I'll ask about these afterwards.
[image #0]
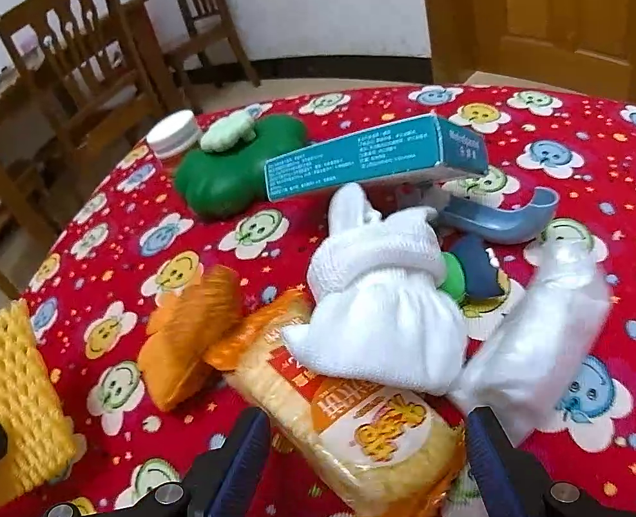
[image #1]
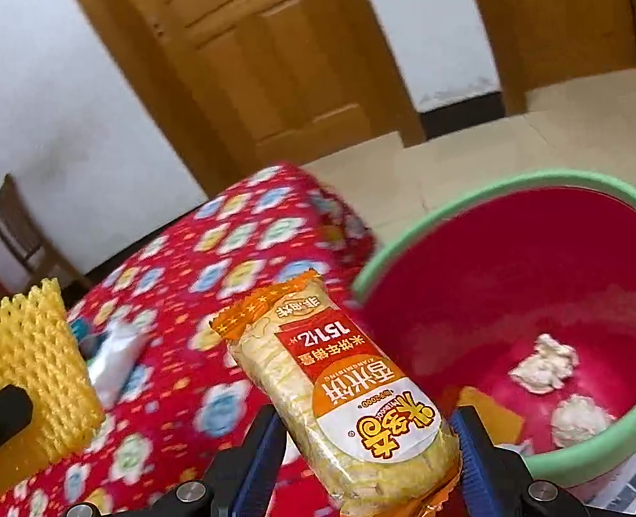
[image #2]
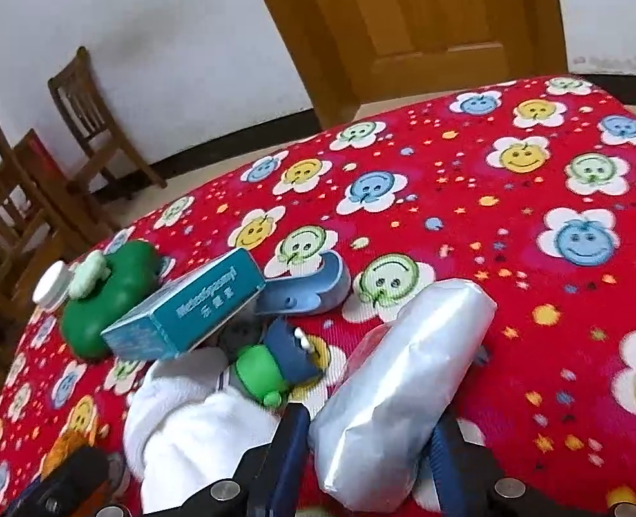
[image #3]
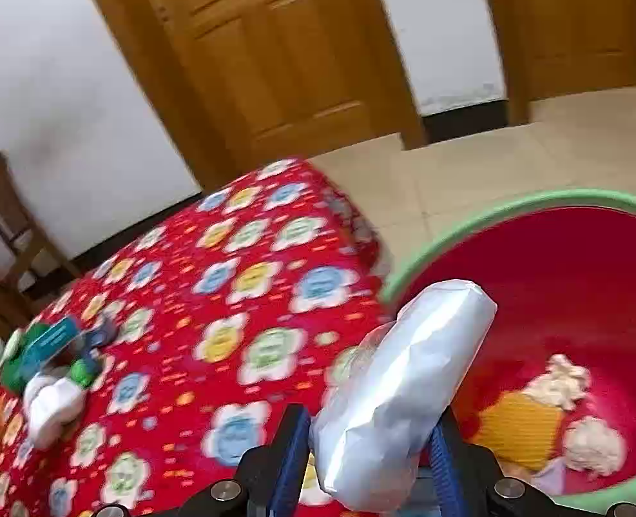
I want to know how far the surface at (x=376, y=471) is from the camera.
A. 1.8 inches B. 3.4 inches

B

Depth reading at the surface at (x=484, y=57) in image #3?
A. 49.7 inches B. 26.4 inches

A

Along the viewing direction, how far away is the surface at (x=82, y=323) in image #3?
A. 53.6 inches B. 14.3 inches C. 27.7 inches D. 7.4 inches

B

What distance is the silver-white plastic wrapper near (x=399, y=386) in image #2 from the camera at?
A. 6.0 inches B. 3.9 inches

B

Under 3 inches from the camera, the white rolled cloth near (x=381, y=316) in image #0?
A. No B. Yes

A

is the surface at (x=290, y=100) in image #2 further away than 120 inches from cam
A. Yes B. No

B

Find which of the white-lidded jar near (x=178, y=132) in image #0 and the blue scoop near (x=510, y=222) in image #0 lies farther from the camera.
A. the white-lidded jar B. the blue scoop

A

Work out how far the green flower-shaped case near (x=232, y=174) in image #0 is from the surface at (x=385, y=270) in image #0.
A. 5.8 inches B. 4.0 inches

A

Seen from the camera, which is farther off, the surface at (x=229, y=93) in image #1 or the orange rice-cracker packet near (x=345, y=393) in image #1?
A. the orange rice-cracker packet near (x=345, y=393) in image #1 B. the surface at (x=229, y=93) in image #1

B

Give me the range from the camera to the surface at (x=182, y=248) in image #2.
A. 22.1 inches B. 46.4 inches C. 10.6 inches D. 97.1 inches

C

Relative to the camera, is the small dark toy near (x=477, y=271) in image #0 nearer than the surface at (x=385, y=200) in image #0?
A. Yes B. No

A

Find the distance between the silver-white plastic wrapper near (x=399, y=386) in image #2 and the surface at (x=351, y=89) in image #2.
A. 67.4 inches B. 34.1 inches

A

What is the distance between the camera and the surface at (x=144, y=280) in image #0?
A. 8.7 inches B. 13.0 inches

A

